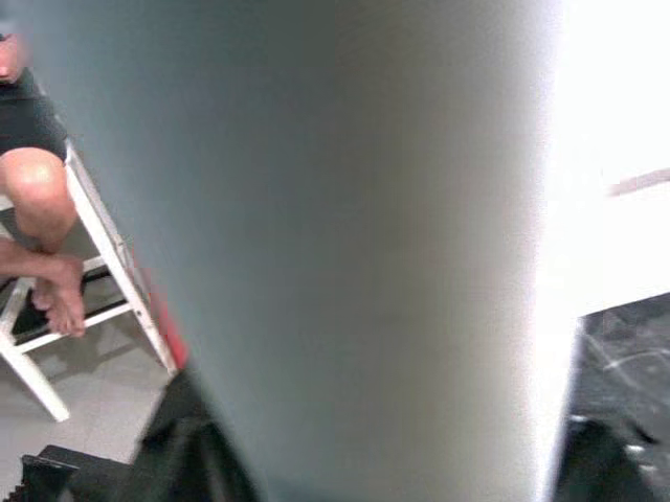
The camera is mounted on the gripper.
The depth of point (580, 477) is 60 millimeters.
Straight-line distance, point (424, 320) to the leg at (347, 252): 12 millimeters.
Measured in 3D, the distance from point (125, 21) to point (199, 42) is 6 millimeters.
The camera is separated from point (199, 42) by 35 millimeters.
